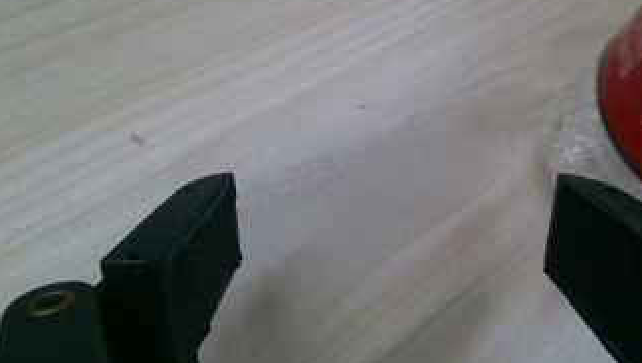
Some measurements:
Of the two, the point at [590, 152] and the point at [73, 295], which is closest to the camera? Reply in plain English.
The point at [73, 295], by the look of it.
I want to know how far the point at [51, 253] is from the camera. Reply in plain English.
Its depth is about 121 millimeters.
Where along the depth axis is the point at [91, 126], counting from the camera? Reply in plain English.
About 138 millimeters.
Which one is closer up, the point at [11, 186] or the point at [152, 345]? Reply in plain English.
The point at [152, 345], it seems.
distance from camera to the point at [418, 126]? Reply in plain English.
141 millimeters or so.
